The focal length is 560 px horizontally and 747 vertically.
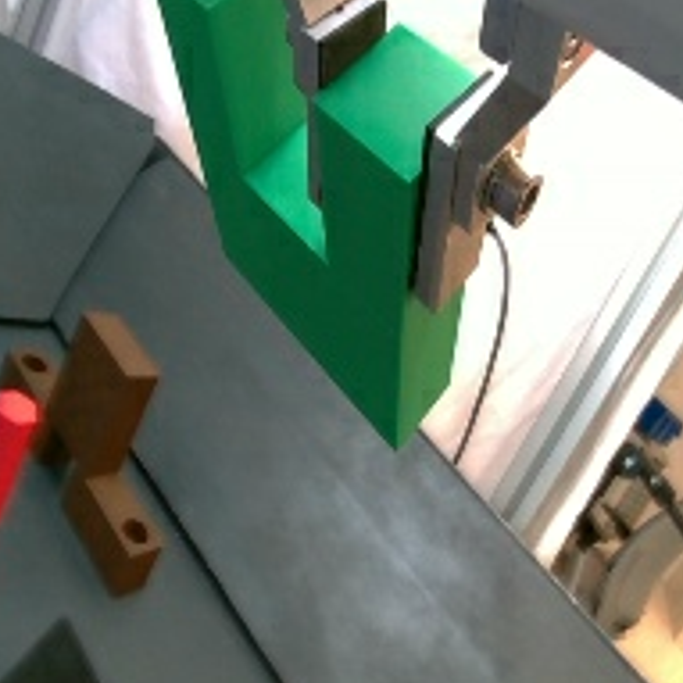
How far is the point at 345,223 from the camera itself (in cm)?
14.1

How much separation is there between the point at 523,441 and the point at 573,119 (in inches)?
9.49

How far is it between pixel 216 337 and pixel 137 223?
0.510 feet

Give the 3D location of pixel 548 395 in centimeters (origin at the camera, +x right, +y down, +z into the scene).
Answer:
(20.1, 3.9, 53.7)

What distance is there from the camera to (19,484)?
40.8cm

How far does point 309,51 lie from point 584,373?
46.0 centimetres

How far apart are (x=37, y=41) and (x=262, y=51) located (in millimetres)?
958

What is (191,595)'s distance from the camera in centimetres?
43.5

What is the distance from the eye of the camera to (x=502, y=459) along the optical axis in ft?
1.820

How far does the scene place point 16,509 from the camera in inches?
15.41

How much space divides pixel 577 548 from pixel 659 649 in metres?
1.440

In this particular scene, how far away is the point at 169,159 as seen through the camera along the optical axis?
2.209 feet

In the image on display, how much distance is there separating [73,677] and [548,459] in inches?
15.95

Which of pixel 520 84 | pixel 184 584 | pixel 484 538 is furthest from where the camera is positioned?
pixel 484 538

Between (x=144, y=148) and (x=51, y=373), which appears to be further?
(x=144, y=148)

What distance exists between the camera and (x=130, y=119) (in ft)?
2.159

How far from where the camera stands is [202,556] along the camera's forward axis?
0.462 metres

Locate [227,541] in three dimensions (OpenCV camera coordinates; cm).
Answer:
(-9.4, 12.4, 46.6)

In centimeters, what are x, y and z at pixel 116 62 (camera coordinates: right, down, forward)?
(-34.1, -31.8, 85.0)

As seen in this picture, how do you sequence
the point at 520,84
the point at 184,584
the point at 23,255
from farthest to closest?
the point at 23,255, the point at 184,584, the point at 520,84

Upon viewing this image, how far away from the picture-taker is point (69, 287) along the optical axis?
58.3 cm

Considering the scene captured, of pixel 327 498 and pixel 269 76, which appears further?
pixel 327 498

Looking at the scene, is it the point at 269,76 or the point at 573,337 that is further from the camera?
the point at 573,337
